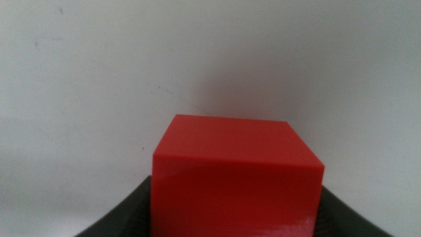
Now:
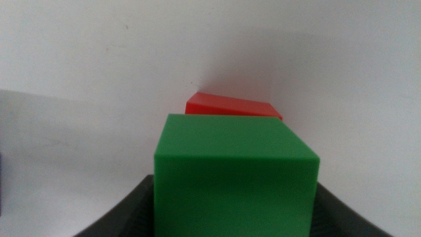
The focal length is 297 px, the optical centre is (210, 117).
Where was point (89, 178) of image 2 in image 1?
[32, 217]
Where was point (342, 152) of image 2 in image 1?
[370, 173]
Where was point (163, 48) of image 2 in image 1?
[115, 39]
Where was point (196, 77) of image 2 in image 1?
[165, 78]
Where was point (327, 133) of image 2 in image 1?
[351, 148]
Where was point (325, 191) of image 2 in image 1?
on the gripper
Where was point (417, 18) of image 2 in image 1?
out of view
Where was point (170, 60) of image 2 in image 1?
[126, 56]
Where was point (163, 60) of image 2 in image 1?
[117, 56]
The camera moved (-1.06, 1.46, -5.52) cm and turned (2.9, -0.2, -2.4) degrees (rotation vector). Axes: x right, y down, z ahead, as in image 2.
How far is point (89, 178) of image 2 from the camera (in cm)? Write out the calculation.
Match in image 1: (32, 217)
Lens distortion: small
Corrected for the turn = (32, 217) rotated by (-2.9, 0.2, 2.4) degrees = (26, 226)
Parallax in x = 26 - 89 = -63 px
Pixels from centre = 26 - 210 = -184 px
Depth = (focal length * move right - pixels from centre * move ahead) / parallax = (297 * (-1.06) - (-184) * (-5.52)) / (-63) = (-314.82 - 1015.68) / (-63) = -1330.5 / (-63) = 21.1 cm
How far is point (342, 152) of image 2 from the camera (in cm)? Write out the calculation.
Match in image 1: (370, 173)
Lens distortion: small
Corrected for the turn = (370, 173) rotated by (-2.9, 0.2, 2.4) degrees = (370, 196)
Parallax in y = 196 - 152 = 44 px
Pixels from centre = 196 - 117 = 79 px
Depth = (focal length * move down - pixels from centre * move ahead) / parallax = (297 * 1.46 - 79 * (-5.52)) / 44 = (433.62 - (-436.08)) / 44 = 869.7 / 44 = 19.8 cm
